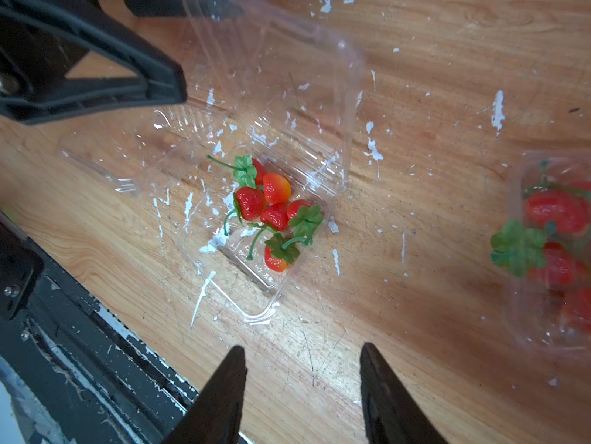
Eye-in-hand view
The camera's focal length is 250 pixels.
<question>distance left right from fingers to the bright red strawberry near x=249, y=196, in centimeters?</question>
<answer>About 4.8 centimeters left.</answer>
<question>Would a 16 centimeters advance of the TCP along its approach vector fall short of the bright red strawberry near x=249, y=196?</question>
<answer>Nope.</answer>
